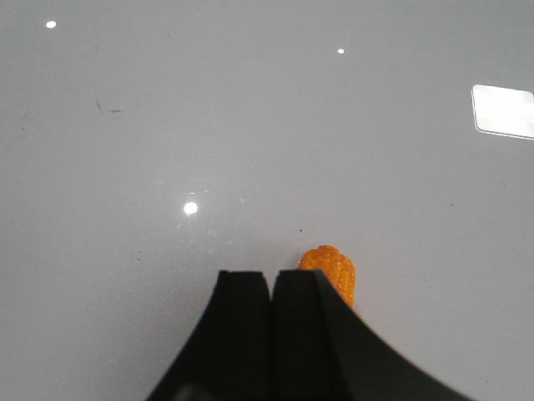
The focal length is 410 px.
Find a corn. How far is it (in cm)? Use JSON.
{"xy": [325, 258], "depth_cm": 30.9}
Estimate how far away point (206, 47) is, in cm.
50.3
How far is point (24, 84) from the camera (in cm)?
46.1
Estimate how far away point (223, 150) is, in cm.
41.6
